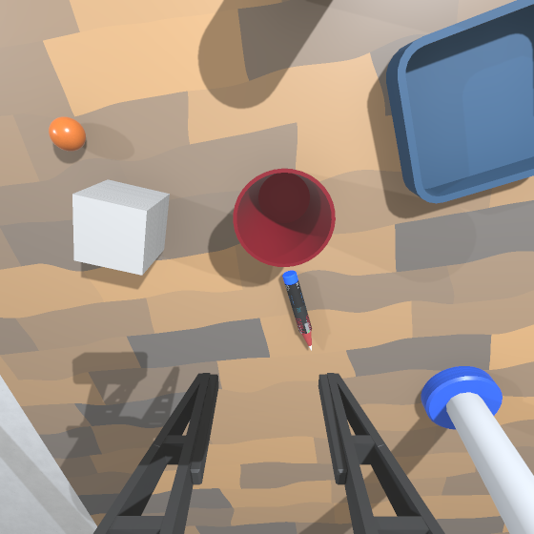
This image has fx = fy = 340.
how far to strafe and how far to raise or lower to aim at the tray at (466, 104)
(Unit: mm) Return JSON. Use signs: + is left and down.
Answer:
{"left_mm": -171, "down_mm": -73}
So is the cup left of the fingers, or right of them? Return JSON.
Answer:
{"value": "right"}
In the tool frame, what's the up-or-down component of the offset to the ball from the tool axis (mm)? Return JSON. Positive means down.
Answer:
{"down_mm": -50}
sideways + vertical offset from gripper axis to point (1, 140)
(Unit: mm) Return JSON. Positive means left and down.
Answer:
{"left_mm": 258, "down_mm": -42}
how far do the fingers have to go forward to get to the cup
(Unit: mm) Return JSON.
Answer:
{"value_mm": 256}
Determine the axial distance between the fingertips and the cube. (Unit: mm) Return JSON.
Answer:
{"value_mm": 204}
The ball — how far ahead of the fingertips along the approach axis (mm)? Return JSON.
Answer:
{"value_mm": 242}
